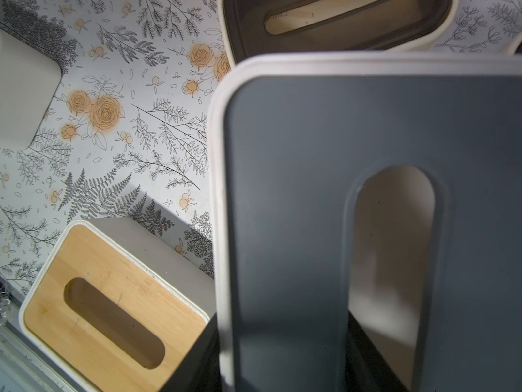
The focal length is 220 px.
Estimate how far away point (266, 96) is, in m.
0.064
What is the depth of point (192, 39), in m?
0.273
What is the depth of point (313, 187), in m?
0.068
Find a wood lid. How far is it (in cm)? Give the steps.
Position in the image: (99, 306)
Edges: (71, 364), (145, 271)
Size in pixels = √((145 - 71)² + (364 - 271)²) = 119 px
Actual size ≈ 11.1 cm
Depth = focal length · actual size / size in pixels = 220 · 11.1 / 119 = 20.5 cm
